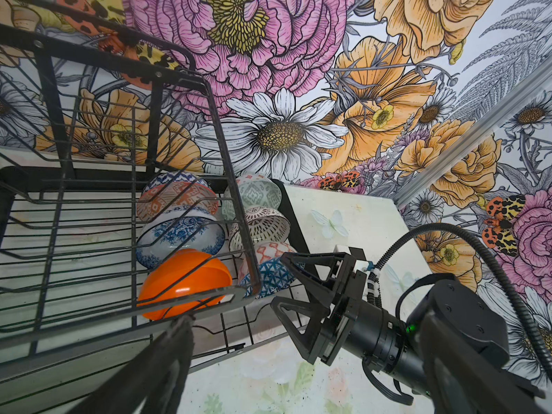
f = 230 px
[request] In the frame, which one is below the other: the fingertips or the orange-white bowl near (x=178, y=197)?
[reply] In the frame, the fingertips are below the orange-white bowl near (x=178, y=197).
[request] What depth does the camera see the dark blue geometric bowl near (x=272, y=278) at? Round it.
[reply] Close to 41 centimeters.
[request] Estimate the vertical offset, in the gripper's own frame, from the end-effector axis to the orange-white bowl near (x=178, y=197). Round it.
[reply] In the tool frame, the vertical correction needed to align with the orange-white bowl near (x=178, y=197) is 6 centimeters down.
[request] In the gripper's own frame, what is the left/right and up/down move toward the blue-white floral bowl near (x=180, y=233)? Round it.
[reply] Aligning the claw with the blue-white floral bowl near (x=180, y=233) in the end effector's frame takes 20 centimeters left and 12 centimeters down.
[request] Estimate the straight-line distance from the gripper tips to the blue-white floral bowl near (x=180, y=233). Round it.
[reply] 34 centimeters.
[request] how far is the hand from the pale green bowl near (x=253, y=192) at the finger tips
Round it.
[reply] Distance is 36 centimeters.
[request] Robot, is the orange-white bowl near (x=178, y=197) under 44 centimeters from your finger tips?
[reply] Yes.
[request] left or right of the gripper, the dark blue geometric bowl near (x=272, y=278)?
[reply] Left, as far as I can tell.
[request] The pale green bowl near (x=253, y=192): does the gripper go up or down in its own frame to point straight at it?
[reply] To aim directly at the pale green bowl near (x=253, y=192), the end effector must shift, in its own frame, down.
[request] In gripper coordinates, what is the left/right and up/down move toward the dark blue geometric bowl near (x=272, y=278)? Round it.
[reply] It's 6 centimeters left and 21 centimeters down in the gripper's frame.
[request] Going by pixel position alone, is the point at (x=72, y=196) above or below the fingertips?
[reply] In the 2D image, the point at (x=72, y=196) is above the fingertips.
